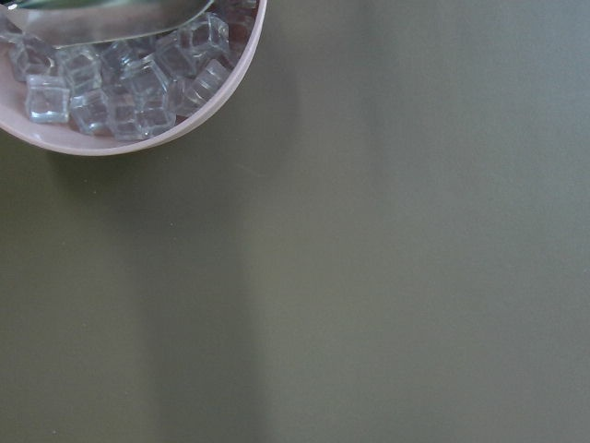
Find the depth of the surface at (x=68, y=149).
It's roughly 242 millimetres from the lens.
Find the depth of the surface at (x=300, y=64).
It's roughly 330 millimetres from the lens.
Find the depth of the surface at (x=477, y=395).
It's roughly 335 millimetres from the lens.
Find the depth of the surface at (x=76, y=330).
It's roughly 349 millimetres from the lens.
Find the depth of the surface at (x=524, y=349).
It's roughly 331 millimetres from the lens.
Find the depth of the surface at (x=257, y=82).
It's roughly 333 millimetres from the lens.
